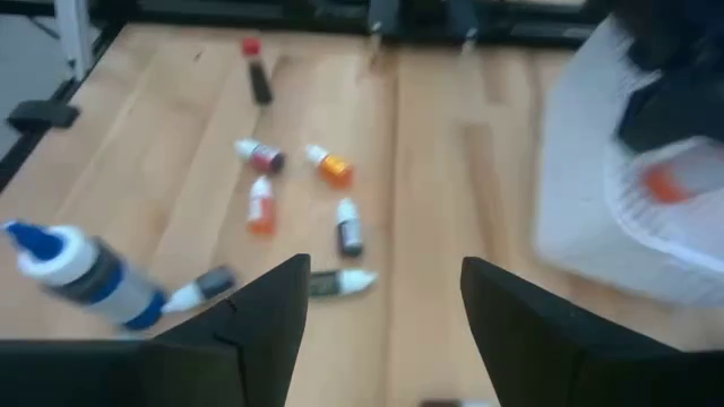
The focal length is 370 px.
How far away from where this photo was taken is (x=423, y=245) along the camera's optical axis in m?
0.291

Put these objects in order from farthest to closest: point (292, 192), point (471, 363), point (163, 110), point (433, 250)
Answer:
point (163, 110) > point (292, 192) > point (433, 250) > point (471, 363)

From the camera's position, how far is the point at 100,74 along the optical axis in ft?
1.295

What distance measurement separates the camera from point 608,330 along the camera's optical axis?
6.3cm

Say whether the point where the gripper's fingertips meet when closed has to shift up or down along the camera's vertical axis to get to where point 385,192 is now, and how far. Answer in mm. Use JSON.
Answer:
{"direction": "up", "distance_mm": 29}

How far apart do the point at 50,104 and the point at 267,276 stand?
0.405m

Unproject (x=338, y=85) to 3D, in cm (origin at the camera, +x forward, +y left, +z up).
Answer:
(39.2, 2.2, 12.7)

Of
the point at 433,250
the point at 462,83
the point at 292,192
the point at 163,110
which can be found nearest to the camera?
the point at 433,250

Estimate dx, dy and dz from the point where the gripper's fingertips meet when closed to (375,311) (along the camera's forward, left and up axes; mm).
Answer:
(153, -1, -58)

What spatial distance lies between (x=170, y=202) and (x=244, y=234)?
7.4 cm

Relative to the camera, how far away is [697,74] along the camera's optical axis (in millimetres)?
168

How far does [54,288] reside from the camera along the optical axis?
18.7 cm

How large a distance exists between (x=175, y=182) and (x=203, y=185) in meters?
0.025

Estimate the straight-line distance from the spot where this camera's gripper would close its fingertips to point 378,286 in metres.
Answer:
0.168

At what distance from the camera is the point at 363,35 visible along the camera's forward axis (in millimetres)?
438

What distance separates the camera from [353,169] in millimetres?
331

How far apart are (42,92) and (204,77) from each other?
16.2cm

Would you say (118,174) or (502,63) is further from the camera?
(502,63)

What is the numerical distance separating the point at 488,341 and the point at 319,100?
331 millimetres

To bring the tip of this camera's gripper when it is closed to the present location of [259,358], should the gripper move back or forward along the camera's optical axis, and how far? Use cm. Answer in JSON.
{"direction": "back", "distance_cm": 4.2}

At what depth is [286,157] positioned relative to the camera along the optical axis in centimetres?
33.6

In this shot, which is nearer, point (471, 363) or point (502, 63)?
point (471, 363)

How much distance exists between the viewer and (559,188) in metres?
0.271

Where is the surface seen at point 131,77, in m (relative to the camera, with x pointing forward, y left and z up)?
(0.392, 0.245, 0.137)

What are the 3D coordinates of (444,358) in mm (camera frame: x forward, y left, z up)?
(245, -57, -103)
